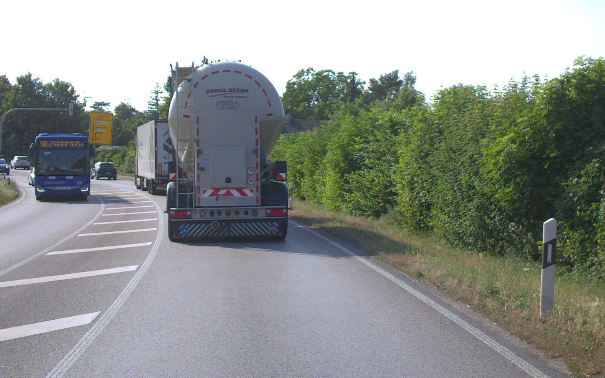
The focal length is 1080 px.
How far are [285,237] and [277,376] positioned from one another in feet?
46.0

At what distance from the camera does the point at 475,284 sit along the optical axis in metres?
13.8

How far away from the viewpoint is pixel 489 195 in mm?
20205

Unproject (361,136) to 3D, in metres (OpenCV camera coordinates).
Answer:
(1.99, -1.59, 35.39)

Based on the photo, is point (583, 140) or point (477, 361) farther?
point (583, 140)

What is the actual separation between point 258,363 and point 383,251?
36.6 ft

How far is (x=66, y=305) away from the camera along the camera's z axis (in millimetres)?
12135

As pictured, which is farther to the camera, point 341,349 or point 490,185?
point 490,185

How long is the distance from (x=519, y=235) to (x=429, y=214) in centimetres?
696

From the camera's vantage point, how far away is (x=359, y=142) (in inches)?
1401

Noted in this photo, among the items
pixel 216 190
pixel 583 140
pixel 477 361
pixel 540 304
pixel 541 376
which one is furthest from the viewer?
pixel 216 190

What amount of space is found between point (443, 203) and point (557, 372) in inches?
586

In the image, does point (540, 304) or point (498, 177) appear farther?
point (498, 177)

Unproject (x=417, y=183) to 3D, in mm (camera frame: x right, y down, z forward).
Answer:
(2994, -52, 27545)

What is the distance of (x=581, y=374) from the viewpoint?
27.0 ft

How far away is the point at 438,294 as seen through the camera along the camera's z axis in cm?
1350

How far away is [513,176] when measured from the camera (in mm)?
18041

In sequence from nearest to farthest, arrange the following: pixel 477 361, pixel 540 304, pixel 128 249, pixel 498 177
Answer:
1. pixel 477 361
2. pixel 540 304
3. pixel 498 177
4. pixel 128 249

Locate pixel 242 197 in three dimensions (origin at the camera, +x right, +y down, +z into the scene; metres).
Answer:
(-1.18, 0.25, 21.94)

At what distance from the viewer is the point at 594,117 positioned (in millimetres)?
17315

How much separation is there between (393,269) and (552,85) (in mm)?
3976

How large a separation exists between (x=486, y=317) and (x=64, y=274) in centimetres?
690

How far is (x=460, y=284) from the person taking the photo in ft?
45.4
